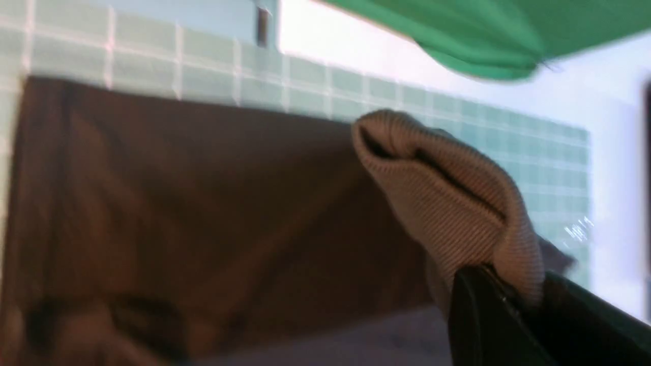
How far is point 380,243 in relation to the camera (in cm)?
45.6

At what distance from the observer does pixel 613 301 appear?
0.718 meters

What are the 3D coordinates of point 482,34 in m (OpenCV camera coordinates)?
(0.189, -0.187, 0.561)

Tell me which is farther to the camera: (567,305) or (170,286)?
(170,286)

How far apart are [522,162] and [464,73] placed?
0.490ft

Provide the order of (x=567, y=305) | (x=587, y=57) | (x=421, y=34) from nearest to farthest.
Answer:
1. (x=567, y=305)
2. (x=421, y=34)
3. (x=587, y=57)

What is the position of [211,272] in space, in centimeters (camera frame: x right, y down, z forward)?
(-8.9, 6.6, 35.7)

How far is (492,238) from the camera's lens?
0.108 meters

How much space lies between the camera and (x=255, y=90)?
15.60 inches

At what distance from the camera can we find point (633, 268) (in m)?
0.770

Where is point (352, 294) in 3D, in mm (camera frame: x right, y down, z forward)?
(24, 99, 429)

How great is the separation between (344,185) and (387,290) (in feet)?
0.374

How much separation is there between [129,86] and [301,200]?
0.165 metres

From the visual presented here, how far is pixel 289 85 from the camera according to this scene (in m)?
0.417

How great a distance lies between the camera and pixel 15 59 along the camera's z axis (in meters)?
0.297

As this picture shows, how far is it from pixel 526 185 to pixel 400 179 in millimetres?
553

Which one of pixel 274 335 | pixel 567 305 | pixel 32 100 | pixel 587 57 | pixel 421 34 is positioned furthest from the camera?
pixel 587 57

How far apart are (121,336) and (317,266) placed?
0.166 metres

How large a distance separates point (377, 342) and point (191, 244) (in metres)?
0.207

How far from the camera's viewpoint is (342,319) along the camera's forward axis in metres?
0.421

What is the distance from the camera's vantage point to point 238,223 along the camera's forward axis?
0.374 meters

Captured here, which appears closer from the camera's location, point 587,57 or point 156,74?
point 156,74
